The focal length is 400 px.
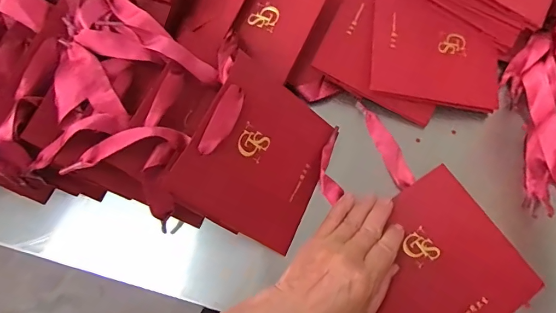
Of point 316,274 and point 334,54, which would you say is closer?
point 316,274

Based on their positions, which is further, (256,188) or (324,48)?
(324,48)

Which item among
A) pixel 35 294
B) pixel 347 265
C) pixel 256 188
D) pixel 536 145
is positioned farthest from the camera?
pixel 35 294

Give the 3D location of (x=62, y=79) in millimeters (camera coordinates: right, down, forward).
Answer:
(-183, -65, 339)

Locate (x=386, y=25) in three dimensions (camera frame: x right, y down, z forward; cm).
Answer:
(11.6, -14.0, 42.7)

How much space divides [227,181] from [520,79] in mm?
338

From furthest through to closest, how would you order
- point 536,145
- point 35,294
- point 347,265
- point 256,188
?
point 35,294
point 536,145
point 256,188
point 347,265

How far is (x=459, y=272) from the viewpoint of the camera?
0.365 m

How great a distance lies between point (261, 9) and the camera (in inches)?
16.55

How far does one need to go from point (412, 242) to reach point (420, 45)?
20.8 cm

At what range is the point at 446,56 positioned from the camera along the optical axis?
426 millimetres

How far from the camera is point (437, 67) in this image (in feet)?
1.386

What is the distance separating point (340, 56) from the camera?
42.4 cm

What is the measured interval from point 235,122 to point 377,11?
0.708ft

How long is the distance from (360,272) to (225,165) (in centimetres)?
14.0

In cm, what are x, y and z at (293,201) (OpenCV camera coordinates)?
(1.4, 4.3, 38.2)

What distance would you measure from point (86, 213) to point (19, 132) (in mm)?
793

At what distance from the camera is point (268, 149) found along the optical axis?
36.3 cm

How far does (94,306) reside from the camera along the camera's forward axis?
3.892ft

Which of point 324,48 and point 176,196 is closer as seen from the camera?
point 176,196

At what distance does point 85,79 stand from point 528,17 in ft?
1.438

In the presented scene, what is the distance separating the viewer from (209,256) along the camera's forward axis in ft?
4.284

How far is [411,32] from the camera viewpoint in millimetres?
429
